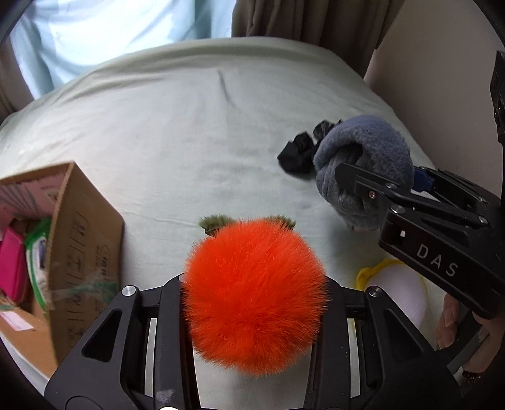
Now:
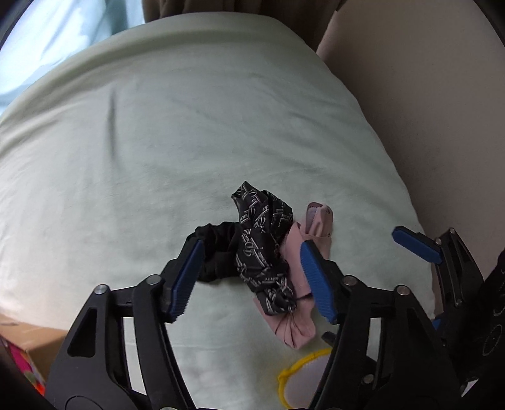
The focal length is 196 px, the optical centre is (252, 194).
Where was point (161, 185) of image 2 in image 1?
[265, 119]
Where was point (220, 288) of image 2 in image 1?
[308, 183]
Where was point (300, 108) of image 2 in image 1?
[354, 104]
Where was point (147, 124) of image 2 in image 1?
[252, 90]
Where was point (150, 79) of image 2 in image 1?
[249, 70]
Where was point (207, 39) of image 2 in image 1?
[287, 56]
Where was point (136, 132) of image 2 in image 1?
[244, 93]
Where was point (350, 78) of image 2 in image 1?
[388, 103]
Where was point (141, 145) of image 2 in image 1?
[248, 99]
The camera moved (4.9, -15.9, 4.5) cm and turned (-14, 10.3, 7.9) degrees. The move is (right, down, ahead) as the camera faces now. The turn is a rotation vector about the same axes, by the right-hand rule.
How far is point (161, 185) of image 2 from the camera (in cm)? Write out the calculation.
In image 1: (265, 119)
Lens distortion: too large to triangulate
Estimated depth: about 18.7 cm
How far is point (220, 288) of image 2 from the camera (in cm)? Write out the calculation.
In image 1: (308, 183)
Lens distortion: too large to triangulate
Estimated depth: about 16.6 cm
